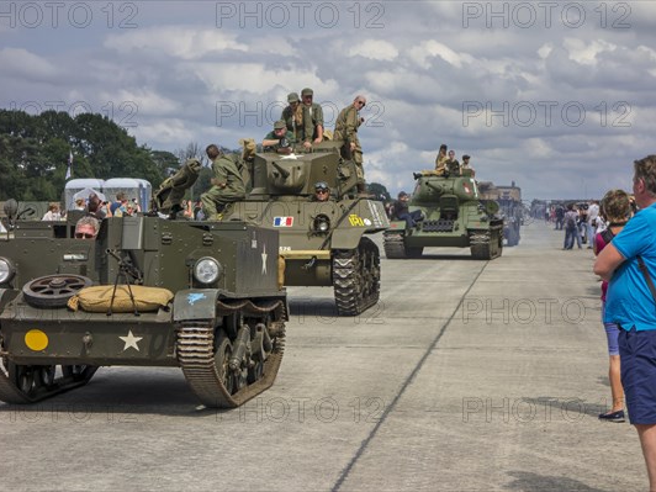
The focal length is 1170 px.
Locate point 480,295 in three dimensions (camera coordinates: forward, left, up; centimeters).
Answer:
(2103, -274, -89)

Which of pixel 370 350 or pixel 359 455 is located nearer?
pixel 359 455

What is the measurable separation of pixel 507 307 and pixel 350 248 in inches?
125

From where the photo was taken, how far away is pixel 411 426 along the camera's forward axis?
8605mm

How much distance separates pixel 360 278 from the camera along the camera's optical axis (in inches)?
702

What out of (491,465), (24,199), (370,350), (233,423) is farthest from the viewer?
(24,199)

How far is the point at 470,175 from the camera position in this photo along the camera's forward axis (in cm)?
3538

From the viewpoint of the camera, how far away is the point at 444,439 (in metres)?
8.14

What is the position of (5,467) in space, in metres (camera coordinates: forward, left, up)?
(7.29, 2.00, -1.38)

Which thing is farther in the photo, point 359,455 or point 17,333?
point 17,333

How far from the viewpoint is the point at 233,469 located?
7223 mm

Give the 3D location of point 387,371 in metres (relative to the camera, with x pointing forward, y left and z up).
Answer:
(11.46, -0.59, -1.23)

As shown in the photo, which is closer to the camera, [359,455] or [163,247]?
[359,455]

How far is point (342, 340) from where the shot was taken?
1414cm

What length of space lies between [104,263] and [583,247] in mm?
37279

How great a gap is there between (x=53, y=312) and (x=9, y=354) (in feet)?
1.60

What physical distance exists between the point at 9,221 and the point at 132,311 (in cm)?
182

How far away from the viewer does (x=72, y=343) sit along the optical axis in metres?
8.98

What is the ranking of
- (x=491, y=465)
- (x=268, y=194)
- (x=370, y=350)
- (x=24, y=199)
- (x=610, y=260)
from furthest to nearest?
(x=24, y=199), (x=268, y=194), (x=370, y=350), (x=491, y=465), (x=610, y=260)

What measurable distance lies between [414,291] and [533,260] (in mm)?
12994

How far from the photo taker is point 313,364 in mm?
12080

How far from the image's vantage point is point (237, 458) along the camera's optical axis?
7.55 m

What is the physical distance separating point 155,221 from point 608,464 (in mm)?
4238
